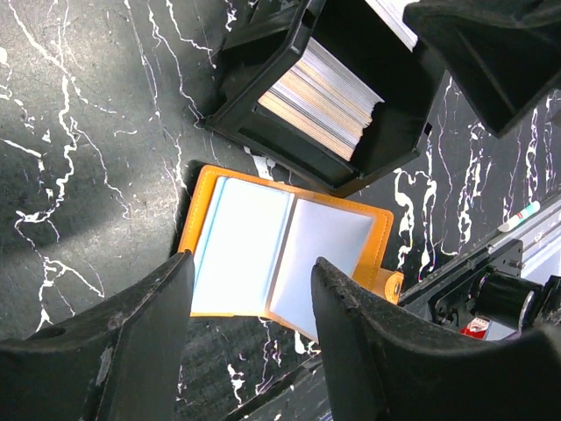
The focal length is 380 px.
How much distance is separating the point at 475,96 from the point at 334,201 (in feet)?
0.380

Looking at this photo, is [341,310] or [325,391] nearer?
[341,310]

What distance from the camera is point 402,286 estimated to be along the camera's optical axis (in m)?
0.407

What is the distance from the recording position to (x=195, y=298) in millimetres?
251

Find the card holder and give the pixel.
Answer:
(334, 251)

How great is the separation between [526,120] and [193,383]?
1.617ft

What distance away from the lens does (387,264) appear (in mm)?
384

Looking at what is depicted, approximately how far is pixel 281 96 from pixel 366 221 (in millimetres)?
101

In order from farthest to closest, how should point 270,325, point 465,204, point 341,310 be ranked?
point 465,204
point 270,325
point 341,310

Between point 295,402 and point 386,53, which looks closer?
point 386,53

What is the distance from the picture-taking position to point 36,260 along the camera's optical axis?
0.644 feet

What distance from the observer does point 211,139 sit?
0.802 ft

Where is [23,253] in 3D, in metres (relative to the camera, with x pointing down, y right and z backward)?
(0.023, -0.137, -0.192)

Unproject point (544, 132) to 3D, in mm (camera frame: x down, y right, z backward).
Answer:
(-106, 355, -531)

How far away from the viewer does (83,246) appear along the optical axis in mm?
210

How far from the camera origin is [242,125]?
0.710 ft

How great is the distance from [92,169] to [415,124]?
0.651 ft

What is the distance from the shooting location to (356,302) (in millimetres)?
93
